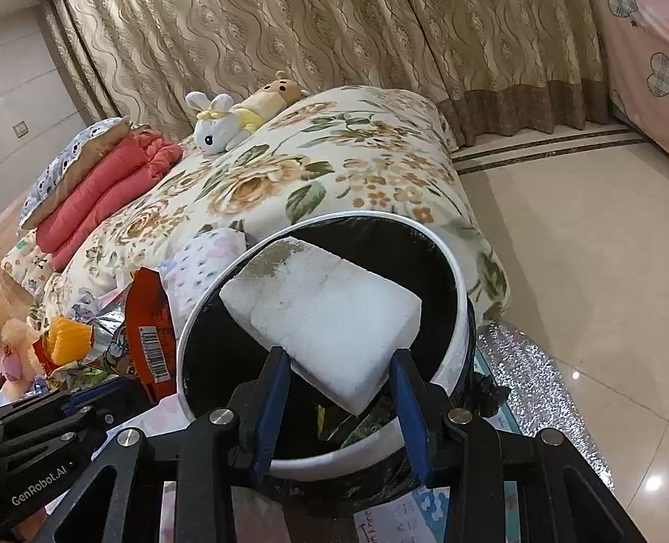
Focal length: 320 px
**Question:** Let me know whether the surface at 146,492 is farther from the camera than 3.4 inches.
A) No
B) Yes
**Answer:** A) No

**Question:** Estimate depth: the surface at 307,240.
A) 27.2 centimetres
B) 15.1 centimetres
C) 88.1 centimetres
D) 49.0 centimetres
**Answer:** A) 27.2 centimetres

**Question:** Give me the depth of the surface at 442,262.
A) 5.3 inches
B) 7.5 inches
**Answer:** B) 7.5 inches

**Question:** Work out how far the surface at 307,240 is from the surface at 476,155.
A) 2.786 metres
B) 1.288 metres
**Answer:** B) 1.288 metres

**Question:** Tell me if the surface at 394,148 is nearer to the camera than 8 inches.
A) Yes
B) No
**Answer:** B) No

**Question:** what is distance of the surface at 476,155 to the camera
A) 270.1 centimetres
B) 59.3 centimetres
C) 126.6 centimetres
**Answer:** C) 126.6 centimetres

